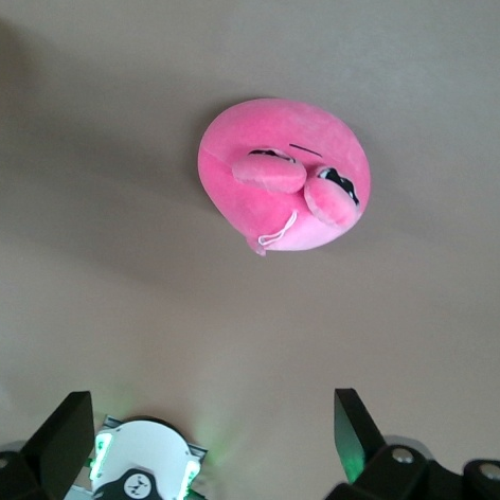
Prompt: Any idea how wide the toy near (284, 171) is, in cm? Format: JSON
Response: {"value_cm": 16.1}

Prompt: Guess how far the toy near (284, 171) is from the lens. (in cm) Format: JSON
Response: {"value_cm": 32.4}

